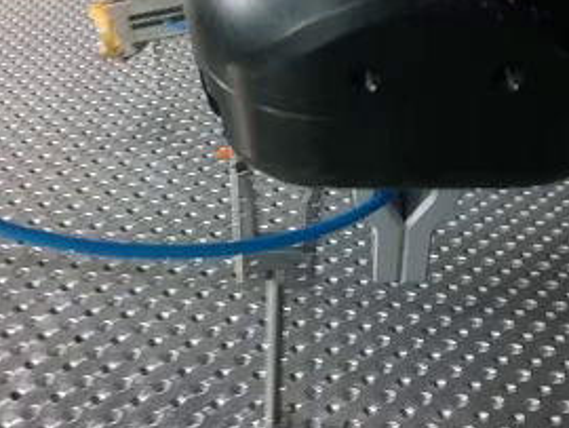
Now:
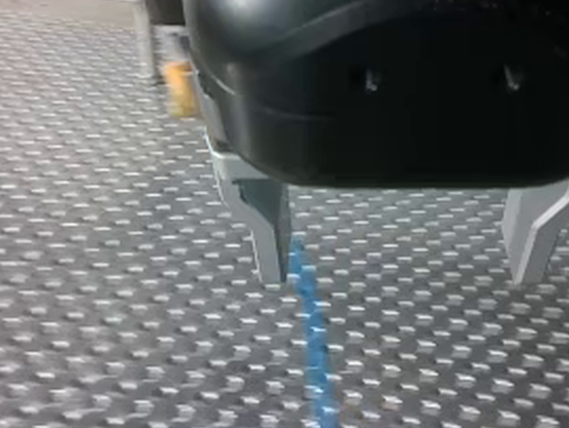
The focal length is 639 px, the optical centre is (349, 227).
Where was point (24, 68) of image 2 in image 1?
[51, 32]
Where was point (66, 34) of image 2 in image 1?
[79, 9]
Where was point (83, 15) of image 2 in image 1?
out of view
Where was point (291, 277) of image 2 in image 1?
hidden
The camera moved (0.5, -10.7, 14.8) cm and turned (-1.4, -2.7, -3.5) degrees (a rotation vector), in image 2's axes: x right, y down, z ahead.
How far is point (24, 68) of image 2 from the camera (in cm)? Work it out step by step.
In image 1: (51, 32)
Lens distortion: small
Without the rotation = (51, 32) rotated by (1.4, 2.7, 3.5) degrees = (97, 2)
Shift in x = 97 - 24 = 73 px
Pixels from centre = 97 - 349 = -252 px
Depth = (focal length * move right - pixels from centre * move ahead) / shift = (639 * 0.5 - (-252) * 14.8) / 73 = (319.5 - (-3729.6)) / 73 = 4049.1 / 73 = 55.5 cm
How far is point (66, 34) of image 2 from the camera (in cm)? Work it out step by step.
In image 1: (79, 9)
Lens distortion: small
Without the rotation = (79, 9) rotated by (1.4, 2.7, 3.5) degrees = (126, -20)
Shift in x = 126 - 66 = 60 px
Pixels from centre = 126 - 349 = -223 px
Depth = (focal length * move right - pixels from centre * move ahead) / shift = (639 * 0.5 - (-223) * 14.8) / 60 = (319.5 - (-3300.4)) / 60 = 3619.9 / 60 = 60.3 cm
